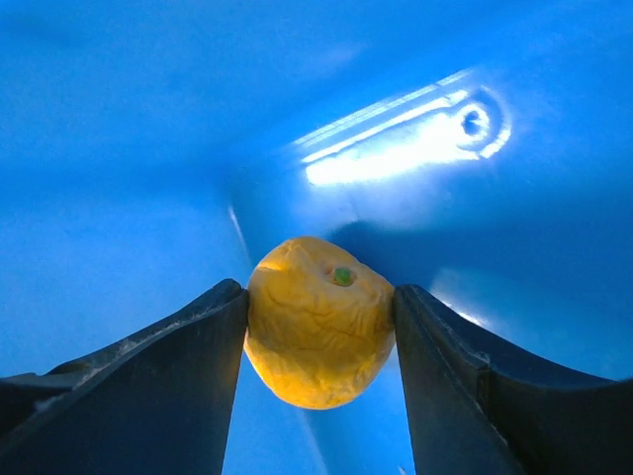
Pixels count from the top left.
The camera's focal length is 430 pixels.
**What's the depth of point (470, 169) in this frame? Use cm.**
15

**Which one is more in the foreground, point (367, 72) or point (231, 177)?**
point (367, 72)

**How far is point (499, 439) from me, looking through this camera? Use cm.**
6

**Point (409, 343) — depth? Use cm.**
12

